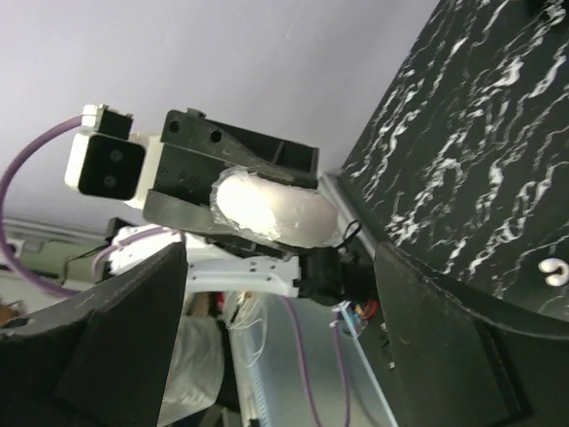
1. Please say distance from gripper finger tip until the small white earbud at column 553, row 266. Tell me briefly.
Something like 0.378 metres.
